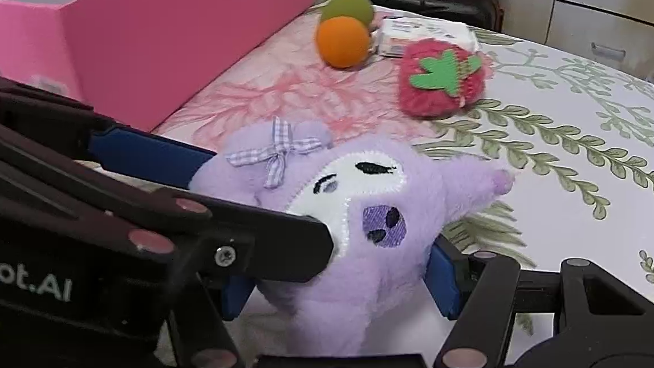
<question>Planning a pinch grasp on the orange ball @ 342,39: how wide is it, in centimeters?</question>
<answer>approx. 4.2 cm</answer>
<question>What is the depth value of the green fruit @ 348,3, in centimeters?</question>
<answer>approx. 36.0 cm</answer>
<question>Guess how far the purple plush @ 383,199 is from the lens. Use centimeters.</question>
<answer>approx. 12.4 cm</answer>
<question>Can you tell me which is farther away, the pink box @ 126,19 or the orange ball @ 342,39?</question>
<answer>the orange ball</answer>
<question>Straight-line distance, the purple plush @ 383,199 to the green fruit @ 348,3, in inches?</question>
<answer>approx. 10.8 in</answer>
